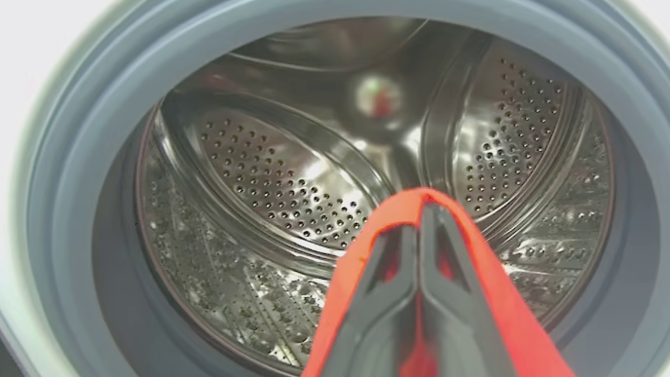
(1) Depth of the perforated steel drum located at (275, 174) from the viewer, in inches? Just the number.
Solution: 26.1
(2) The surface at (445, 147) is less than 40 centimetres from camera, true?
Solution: no
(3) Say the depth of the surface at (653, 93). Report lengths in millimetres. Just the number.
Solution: 179
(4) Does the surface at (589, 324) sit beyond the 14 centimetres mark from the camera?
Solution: yes
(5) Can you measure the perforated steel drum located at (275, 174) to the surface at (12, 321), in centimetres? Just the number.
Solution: 41.3
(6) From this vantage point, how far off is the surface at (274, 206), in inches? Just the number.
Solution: 26.9
